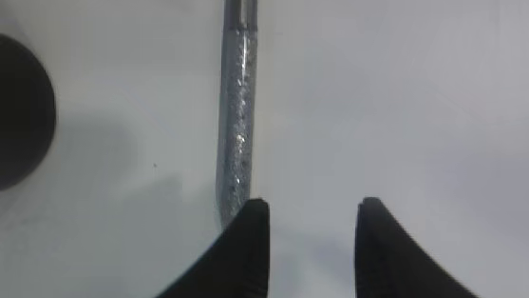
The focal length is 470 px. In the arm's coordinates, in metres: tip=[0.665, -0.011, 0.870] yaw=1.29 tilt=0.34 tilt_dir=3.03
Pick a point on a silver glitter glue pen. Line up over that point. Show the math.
Silver glitter glue pen: pixel (239, 56)
Going straight down, the gripper lands at: (322, 166)
Offset right in the picture ≈ -0.039 m
Offset up in the picture ≈ 0.052 m
Picture right, in the arm's axes = (cos(yaw), sin(yaw)) = (cos(1.29), sin(1.29)) = (0.277, 0.961)
Picture up, in the arm's axes = (-sin(yaw), cos(yaw)) = (-0.961, 0.277)
Move = offset right × picture right + offset up × picture up = -0.039 × (0.277, 0.961) + 0.052 × (-0.961, 0.277) = (-0.061, -0.023) m
Target = tip + move = (0.665, -0.011) + (-0.061, -0.023) = (0.604, -0.034) m
Distance to move = √((-0.061)² + (-0.023)²) = 0.065 m
Lined up before the move (within 0.02 m)? 0.065 ≥ 0.02, so no
